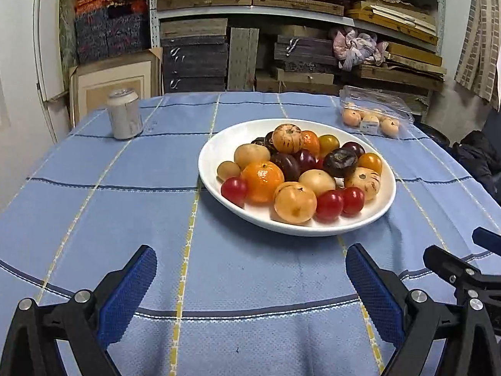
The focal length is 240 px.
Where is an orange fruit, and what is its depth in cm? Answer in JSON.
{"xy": [262, 177], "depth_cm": 24.5}
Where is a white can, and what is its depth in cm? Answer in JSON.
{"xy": [123, 102], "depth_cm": 36.6}
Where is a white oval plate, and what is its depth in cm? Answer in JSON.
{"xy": [219, 149], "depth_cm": 32.9}
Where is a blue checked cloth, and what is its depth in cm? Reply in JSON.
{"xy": [273, 335], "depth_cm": 15.5}
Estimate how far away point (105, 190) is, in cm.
28.3
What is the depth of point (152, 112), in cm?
51.3
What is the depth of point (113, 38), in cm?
109.3
